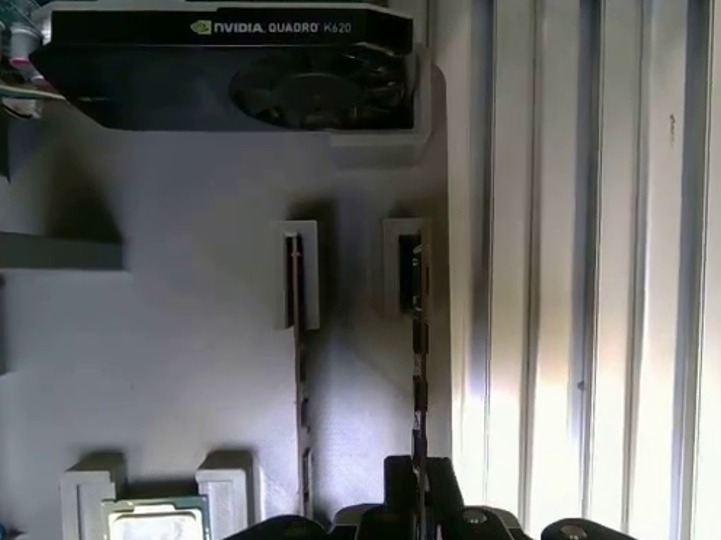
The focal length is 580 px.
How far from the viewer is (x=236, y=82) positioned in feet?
0.495

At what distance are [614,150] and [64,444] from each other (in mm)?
228

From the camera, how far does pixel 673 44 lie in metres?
0.209

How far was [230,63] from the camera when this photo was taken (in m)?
0.141

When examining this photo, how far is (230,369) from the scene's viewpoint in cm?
20.6

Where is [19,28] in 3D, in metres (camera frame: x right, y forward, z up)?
(-0.082, 0.142, 0.058)

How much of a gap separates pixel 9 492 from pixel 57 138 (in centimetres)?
12.9

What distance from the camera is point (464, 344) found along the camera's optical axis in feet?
0.690

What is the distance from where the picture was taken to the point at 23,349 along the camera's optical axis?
0.679 feet

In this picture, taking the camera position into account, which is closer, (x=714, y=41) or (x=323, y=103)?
(x=323, y=103)

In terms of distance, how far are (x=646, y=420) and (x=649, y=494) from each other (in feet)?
0.095

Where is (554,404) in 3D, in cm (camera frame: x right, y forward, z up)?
(7.3, 21.1, -5.0)

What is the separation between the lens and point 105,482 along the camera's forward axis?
0.647ft

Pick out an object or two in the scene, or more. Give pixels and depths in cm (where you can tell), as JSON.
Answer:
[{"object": "ram", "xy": [417, 363]}, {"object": "processor", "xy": [153, 539], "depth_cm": 19.6}]

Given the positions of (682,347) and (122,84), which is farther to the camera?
(682,347)

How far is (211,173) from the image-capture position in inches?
8.09

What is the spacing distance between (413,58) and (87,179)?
0.420 feet
